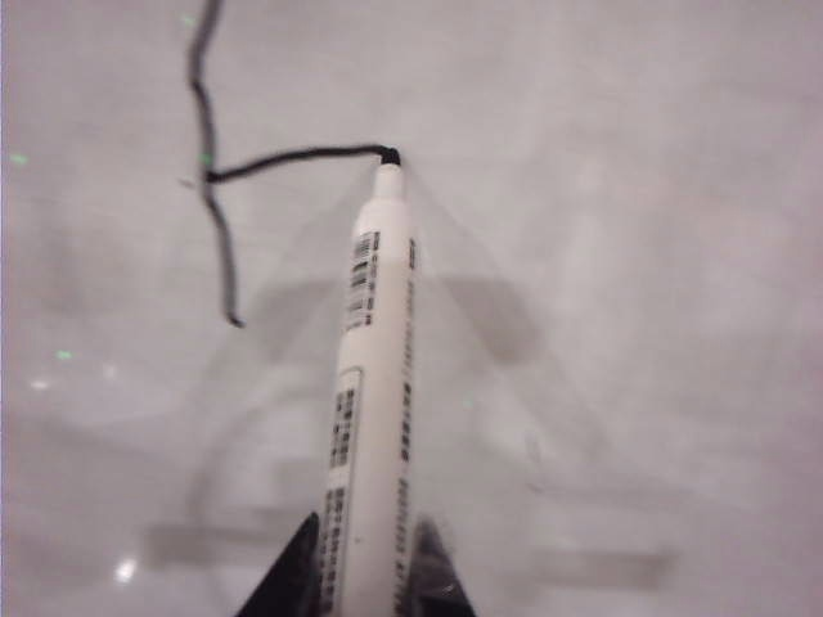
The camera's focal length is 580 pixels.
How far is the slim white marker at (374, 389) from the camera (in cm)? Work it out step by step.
Actual size ≈ 1.4 cm
Edges: (336, 389), (410, 390)
Size in the image = sqrt((410 - 336)^2 + (390 - 389)^2) = 74 px
Distance from the camera = focal length * actual size / size in the image = 580 * 1.4 / 74 = 11.0 cm
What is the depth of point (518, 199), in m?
0.149
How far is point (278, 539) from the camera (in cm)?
20.7
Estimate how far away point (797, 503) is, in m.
0.185
